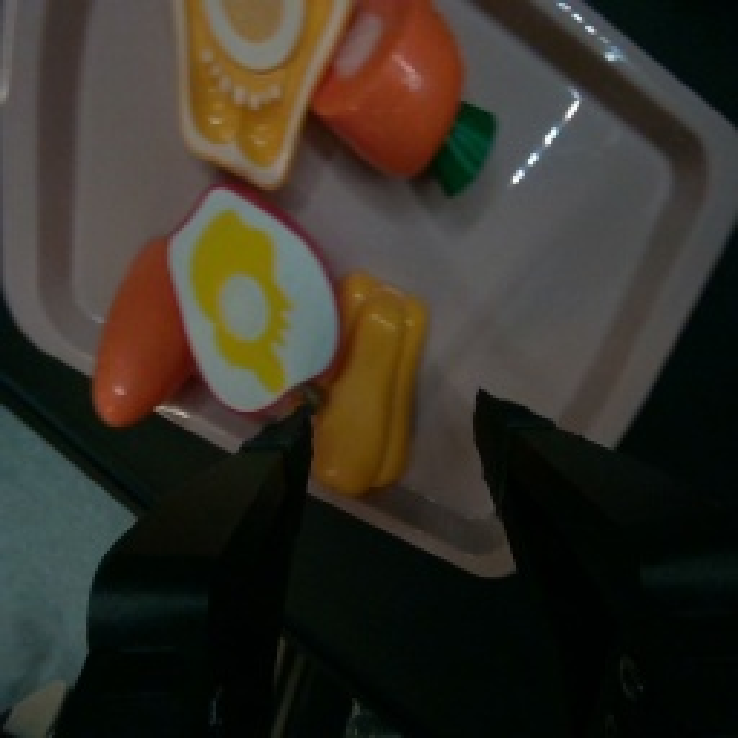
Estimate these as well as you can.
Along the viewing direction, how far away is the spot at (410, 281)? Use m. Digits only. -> 0.175
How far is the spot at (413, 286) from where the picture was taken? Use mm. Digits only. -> 175
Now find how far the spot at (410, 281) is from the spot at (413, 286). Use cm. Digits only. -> 0.2
